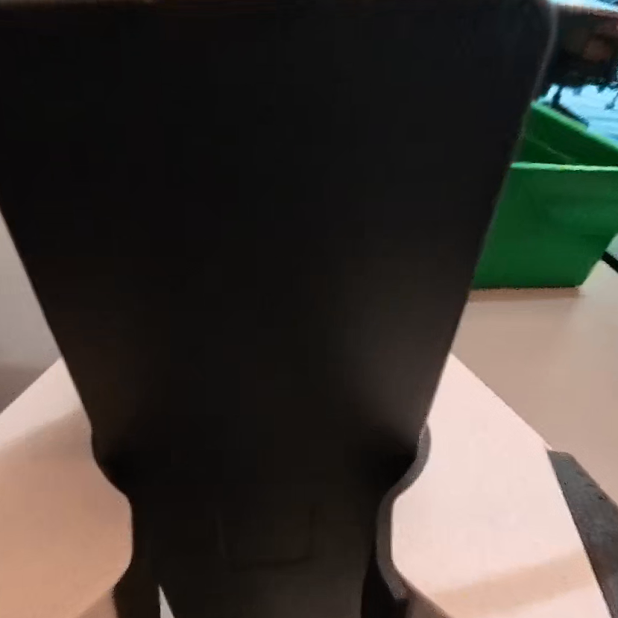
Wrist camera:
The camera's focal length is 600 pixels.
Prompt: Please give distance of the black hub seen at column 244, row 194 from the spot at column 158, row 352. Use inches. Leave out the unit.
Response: 0.9

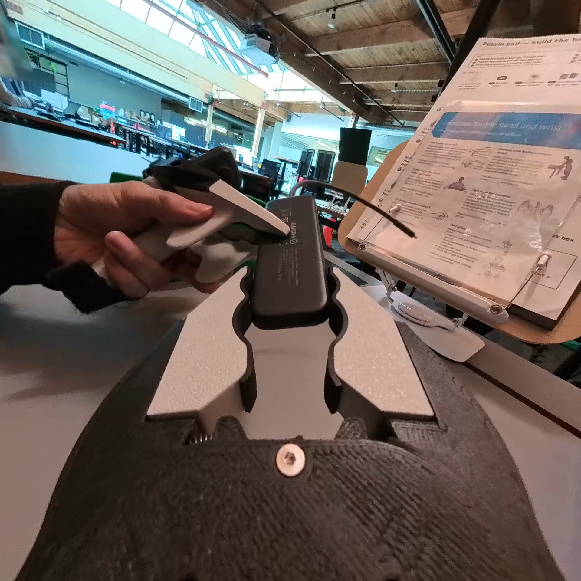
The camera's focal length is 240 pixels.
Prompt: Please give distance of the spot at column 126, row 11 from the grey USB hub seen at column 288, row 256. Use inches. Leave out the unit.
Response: 288.2

